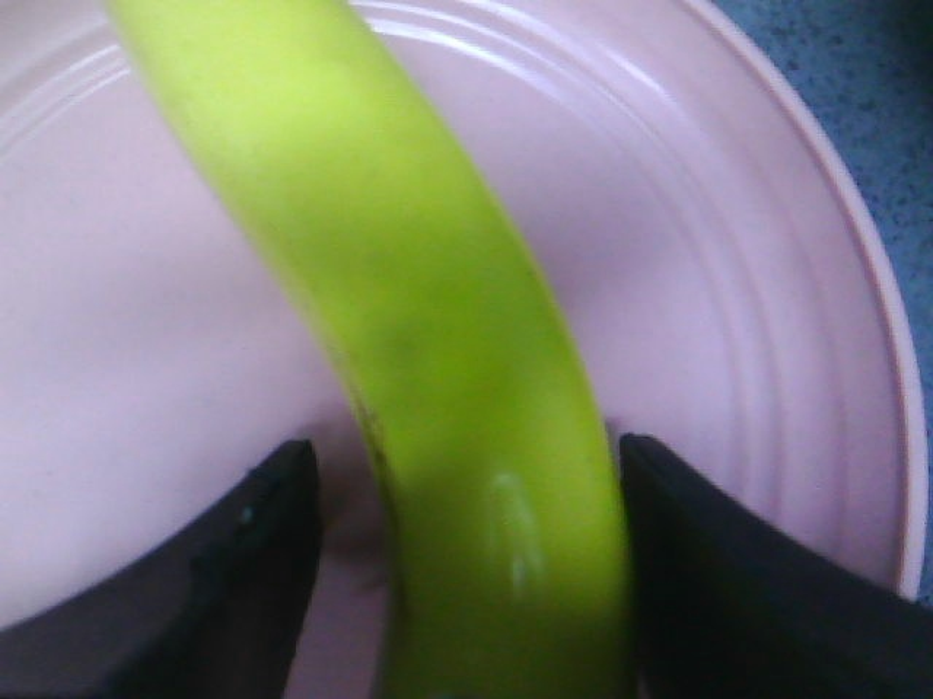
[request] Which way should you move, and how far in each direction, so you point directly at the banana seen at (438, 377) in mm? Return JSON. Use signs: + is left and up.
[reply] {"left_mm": 4, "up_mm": 33}
